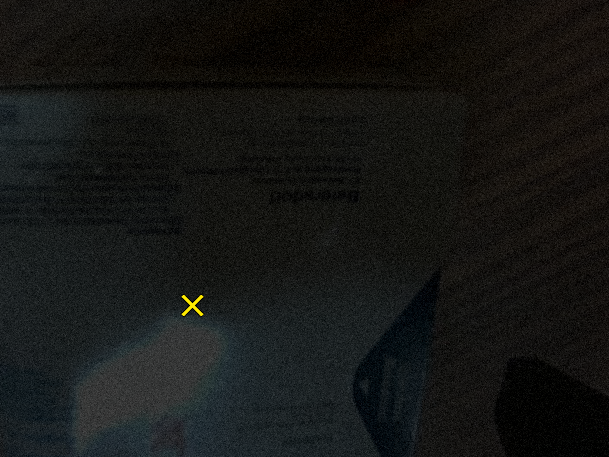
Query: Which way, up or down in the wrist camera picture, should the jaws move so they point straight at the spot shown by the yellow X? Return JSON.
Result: {"answer": "up"}
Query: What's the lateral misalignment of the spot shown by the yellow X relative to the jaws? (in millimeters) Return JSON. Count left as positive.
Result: {"left_mm": 5}
